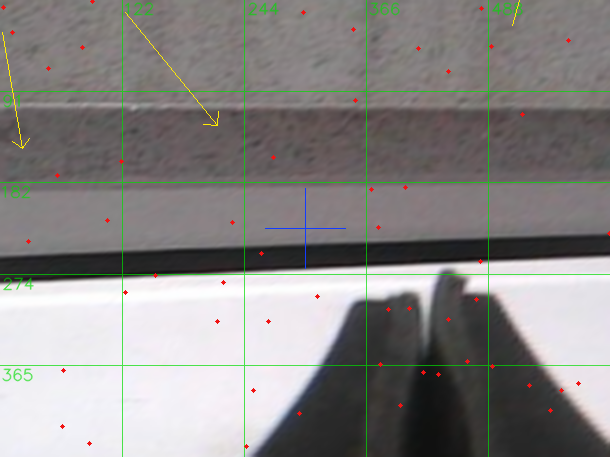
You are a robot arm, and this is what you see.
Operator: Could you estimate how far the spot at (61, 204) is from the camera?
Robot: About 22.2 in.
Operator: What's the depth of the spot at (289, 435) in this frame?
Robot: About 3.5 in.
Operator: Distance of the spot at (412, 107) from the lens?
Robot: About 21.9 in.
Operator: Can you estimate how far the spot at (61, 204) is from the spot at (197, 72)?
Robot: About 3.6 in.
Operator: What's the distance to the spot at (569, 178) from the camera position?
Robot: About 23.7 in.
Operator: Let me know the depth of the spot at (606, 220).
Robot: About 24.5 in.
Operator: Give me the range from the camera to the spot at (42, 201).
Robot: About 22.1 in.
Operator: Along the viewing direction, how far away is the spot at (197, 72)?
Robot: About 22.6 in.
